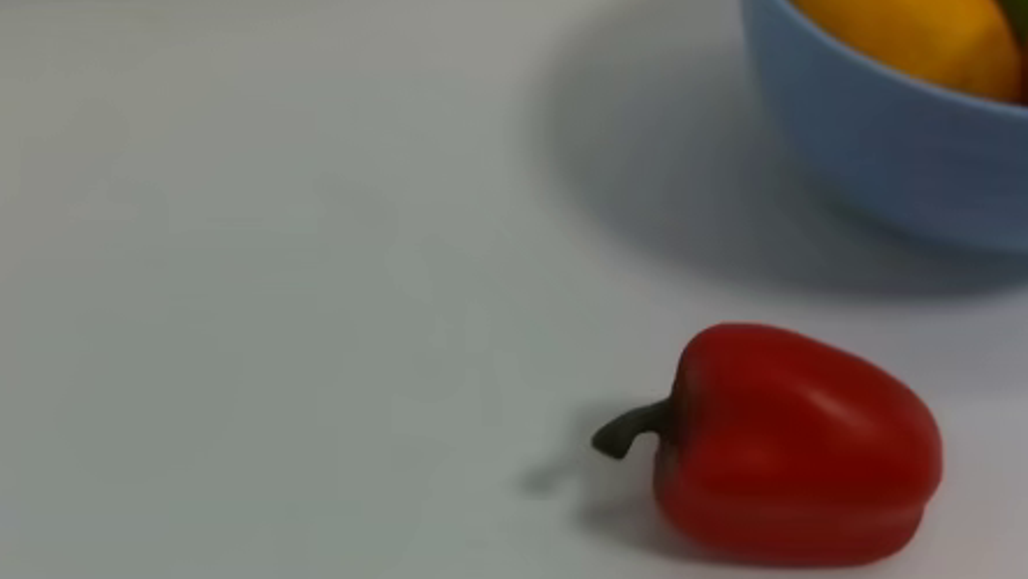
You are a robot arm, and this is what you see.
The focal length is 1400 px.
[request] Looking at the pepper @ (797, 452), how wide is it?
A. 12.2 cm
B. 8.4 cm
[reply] B. 8.4 cm
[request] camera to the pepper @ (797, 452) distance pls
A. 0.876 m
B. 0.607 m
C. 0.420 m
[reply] C. 0.420 m
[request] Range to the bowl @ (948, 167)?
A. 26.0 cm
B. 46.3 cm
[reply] B. 46.3 cm
